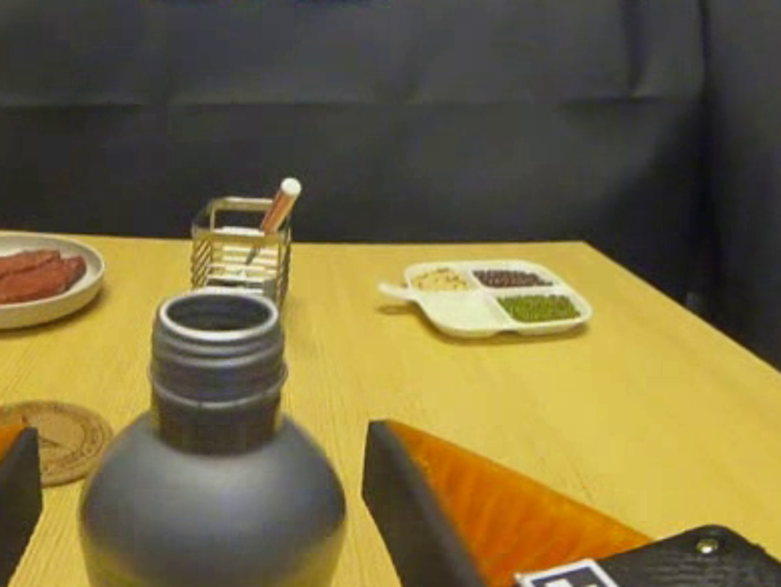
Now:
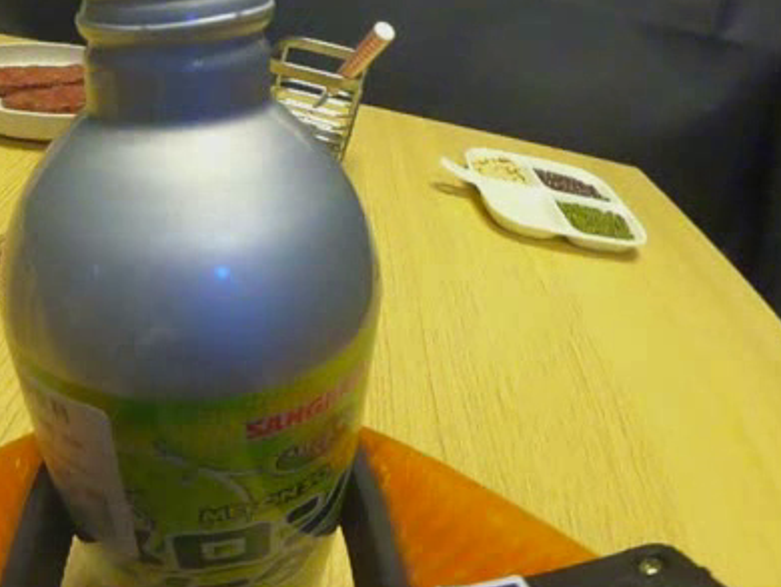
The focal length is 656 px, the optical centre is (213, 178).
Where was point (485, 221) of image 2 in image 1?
[429, 333]
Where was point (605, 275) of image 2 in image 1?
[556, 356]
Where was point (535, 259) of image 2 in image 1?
[483, 357]
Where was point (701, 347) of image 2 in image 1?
[665, 403]
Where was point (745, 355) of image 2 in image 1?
[713, 398]
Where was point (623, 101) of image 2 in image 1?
[551, 181]
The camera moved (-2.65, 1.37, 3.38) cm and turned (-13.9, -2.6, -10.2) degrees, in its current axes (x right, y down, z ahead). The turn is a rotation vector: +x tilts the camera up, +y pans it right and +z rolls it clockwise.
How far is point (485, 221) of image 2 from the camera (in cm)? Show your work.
In image 1: (429, 333)
Lens distortion: too large to triangulate
Depth ≈ 45.2 cm
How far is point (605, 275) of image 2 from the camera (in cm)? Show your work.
In image 1: (556, 356)
Lens distortion: too large to triangulate
Depth ≈ 39.1 cm
